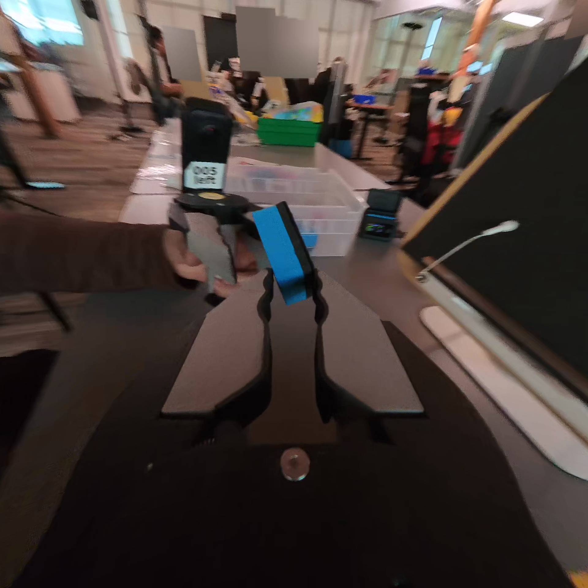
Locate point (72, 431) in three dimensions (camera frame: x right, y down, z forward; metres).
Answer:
(-0.195, 0.121, 0.217)

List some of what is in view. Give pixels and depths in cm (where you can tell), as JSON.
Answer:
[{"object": "clear plastic box", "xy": [321, 210]}, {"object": "green bin", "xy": [288, 130], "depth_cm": 111.2}]

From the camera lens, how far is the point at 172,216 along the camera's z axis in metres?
0.21

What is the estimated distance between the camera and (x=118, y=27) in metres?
4.43

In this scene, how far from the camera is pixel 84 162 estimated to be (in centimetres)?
297.0

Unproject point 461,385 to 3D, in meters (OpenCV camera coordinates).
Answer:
(0.196, 0.107, 0.288)

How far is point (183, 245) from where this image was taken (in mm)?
296

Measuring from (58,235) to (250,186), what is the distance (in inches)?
13.97

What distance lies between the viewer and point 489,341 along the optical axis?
22.1 centimetres

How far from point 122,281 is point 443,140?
2464 mm

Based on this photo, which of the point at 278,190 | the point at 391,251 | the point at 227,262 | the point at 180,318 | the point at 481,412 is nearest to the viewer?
the point at 227,262

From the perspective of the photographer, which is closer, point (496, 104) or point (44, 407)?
point (44, 407)

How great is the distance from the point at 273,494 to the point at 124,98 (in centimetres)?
681.7

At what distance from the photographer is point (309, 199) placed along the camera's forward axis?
58.1cm

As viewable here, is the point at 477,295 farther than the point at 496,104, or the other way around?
the point at 496,104

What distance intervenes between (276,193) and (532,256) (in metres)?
0.47

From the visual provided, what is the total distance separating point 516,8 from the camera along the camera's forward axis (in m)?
4.39

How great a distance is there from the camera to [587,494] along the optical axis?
0.716ft
